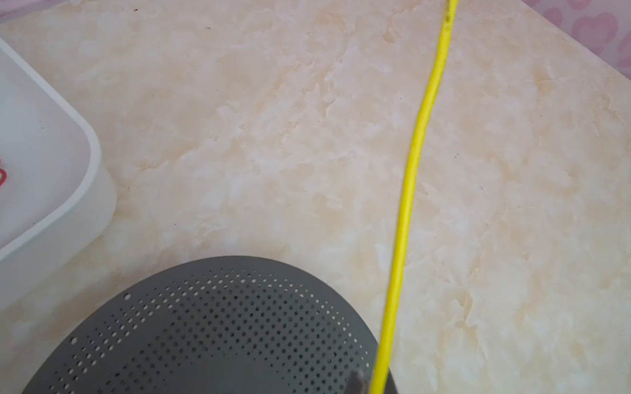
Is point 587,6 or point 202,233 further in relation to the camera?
point 587,6

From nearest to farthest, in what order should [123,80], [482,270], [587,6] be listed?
[482,270] < [123,80] < [587,6]

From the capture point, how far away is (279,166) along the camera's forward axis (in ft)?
1.142

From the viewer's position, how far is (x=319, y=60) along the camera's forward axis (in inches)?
16.32

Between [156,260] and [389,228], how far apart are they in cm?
19.2

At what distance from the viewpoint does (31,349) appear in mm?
274

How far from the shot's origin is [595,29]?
1.621ft

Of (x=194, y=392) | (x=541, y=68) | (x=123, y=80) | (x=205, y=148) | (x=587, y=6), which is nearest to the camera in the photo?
(x=194, y=392)

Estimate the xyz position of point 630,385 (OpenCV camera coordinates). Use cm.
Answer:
(26.7, 15.0, 27.0)

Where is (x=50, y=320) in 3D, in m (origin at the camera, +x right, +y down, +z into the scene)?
(-0.181, 0.080, 0.283)

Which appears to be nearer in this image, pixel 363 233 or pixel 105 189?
pixel 105 189

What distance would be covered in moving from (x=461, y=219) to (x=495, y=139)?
112 millimetres

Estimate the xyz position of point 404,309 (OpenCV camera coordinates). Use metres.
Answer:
(0.076, 0.087, 0.292)

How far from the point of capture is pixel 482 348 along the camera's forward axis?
0.280 metres

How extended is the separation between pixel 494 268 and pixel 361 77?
241 mm

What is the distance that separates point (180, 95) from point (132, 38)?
92 mm

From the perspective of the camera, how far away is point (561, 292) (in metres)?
0.303

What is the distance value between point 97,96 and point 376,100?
0.897 ft

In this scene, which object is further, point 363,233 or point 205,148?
point 205,148

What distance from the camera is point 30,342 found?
27.7 centimetres

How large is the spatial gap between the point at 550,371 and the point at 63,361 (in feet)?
1.098

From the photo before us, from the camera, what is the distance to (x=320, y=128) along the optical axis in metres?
0.371

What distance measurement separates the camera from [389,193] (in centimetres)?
34.1
